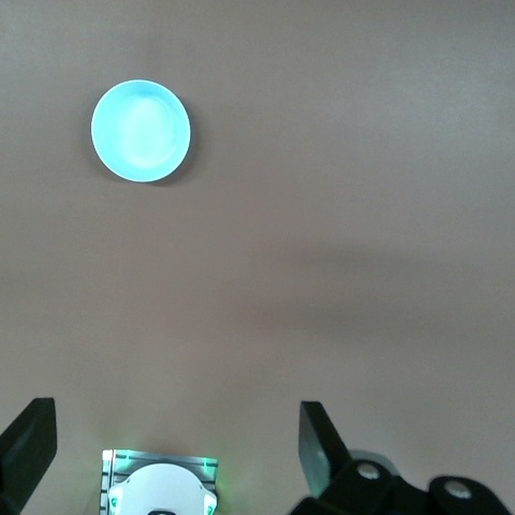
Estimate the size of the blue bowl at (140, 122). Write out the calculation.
Actual size ~ 12.3 cm
Edge pixels: (140, 79), (140, 181)
Size in the image = 181 - 79 = 102 px
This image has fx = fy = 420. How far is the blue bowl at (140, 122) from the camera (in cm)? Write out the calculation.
Depth = focal length * actual size / size in the image = 420 * 12.3 / 102 = 50.6 cm
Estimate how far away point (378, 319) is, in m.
0.614
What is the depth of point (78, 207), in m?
0.566
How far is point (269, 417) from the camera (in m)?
0.659
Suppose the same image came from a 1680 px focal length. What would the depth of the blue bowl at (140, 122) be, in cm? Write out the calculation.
Depth = focal length * actual size / size in the image = 1680 * 12.3 / 102 = 202.6 cm
